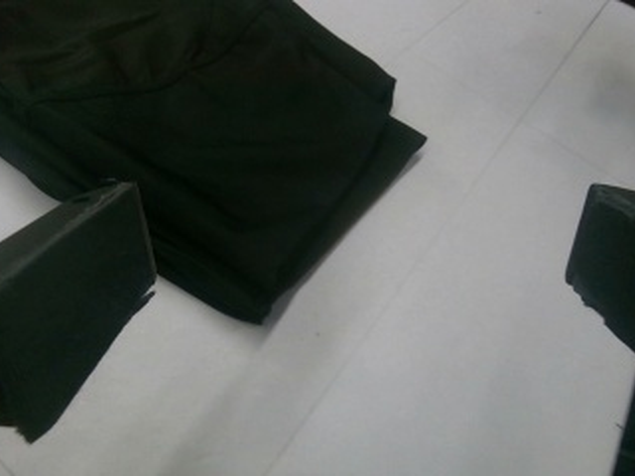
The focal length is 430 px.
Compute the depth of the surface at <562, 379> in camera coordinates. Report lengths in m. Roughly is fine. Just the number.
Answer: 0.18
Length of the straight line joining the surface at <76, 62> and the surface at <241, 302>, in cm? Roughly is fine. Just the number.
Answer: 14
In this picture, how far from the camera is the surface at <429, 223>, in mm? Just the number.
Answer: 217
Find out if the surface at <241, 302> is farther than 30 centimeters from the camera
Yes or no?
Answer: no
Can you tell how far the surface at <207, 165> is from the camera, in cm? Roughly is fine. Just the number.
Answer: 19
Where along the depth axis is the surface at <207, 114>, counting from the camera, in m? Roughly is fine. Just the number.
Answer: 0.21
